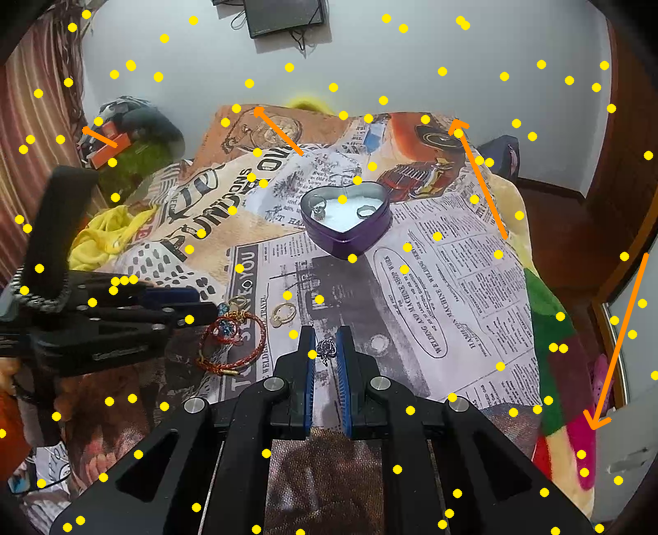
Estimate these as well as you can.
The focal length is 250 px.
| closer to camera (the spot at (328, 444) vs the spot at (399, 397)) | spot at (399, 397) |
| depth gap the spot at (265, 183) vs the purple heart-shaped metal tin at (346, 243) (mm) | 110 |
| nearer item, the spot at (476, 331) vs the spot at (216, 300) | spot at (476, 331) |
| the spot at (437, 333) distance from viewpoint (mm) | 171 |
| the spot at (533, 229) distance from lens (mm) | 1042 |
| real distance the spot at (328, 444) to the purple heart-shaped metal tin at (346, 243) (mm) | 173 |
